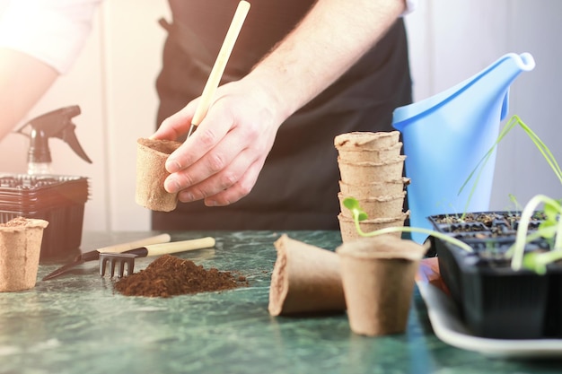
### how long the pile of soil seen at (x=177, y=279) in real life
(Unit: m)
Probably 0.14 metres.

### How wide should I open the fingers to get around the spray bottle seen at (x=47, y=132), in m?
0.10 metres or so.

### Between the pile of soil seen at (x=177, y=279) and the spray bottle seen at (x=47, y=132), what's closest to the camera?
Should be the pile of soil.

